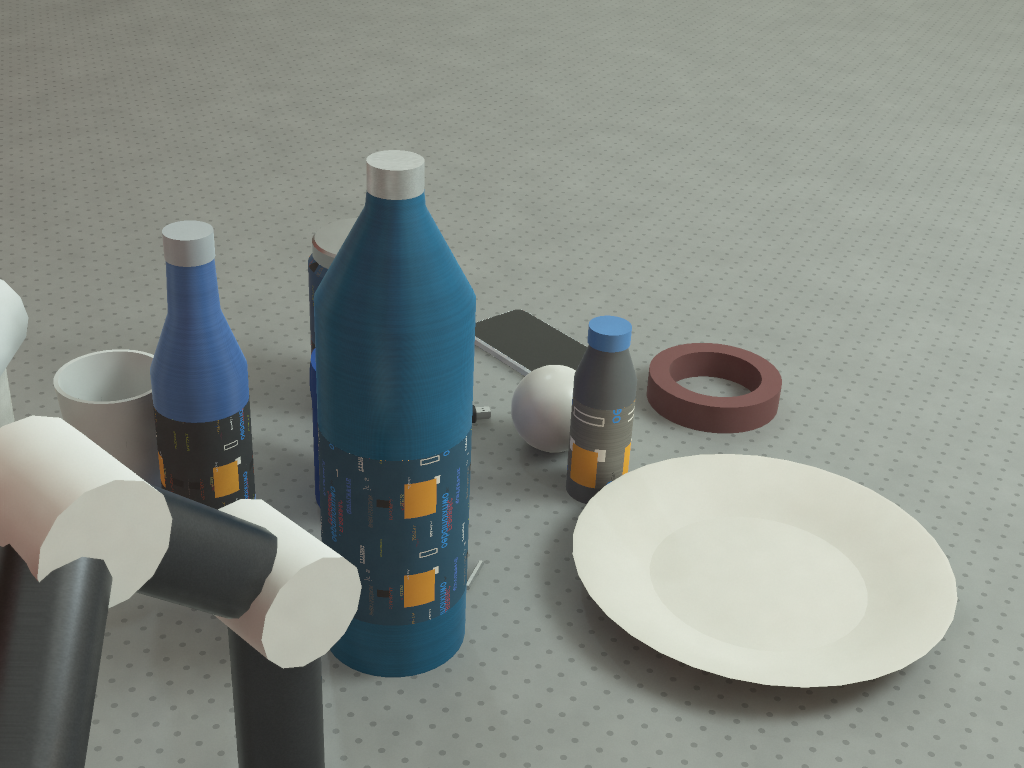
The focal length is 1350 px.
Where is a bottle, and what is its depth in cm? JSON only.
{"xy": [397, 424], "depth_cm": 72.3}
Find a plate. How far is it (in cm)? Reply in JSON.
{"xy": [764, 570], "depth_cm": 91.2}
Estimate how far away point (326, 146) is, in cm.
160.4
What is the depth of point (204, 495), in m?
0.862
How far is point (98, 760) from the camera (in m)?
0.742
